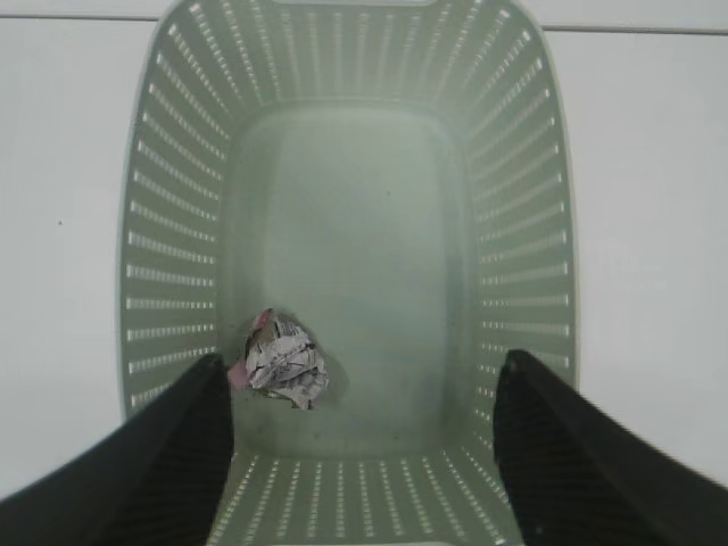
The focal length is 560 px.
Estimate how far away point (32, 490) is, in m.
0.071
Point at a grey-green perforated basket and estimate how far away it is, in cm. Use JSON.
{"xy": [349, 165], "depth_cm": 28.9}
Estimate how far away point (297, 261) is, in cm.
28.2
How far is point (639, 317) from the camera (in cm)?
29.0
